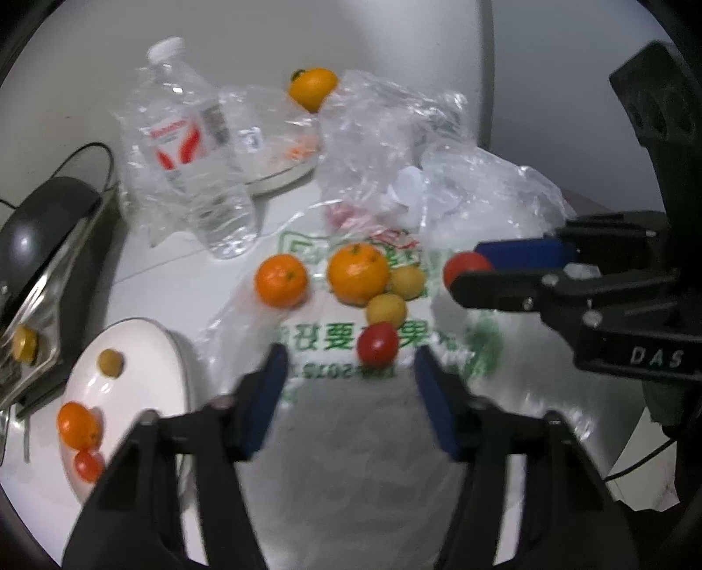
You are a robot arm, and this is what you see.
Grasp planning: width of the orange @ column 356, row 272, in inches? Leave out the unit. Answer: 1.7
